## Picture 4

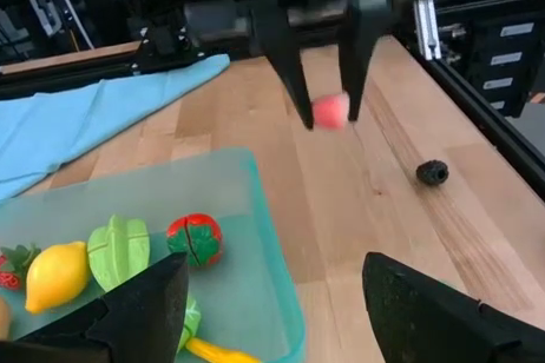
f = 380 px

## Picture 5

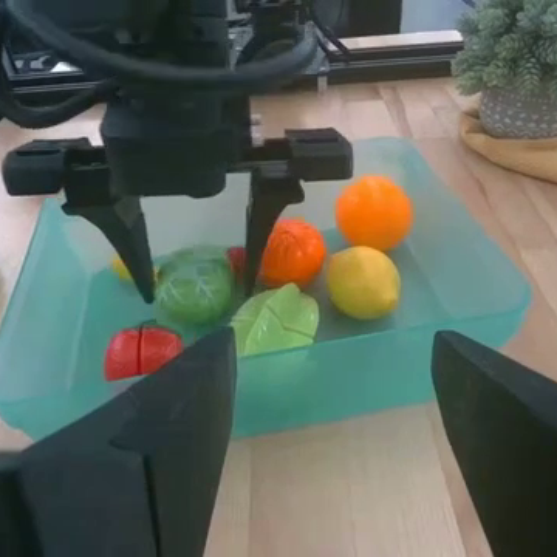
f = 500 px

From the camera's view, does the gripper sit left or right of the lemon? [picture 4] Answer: right
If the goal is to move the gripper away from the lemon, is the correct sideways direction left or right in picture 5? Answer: left
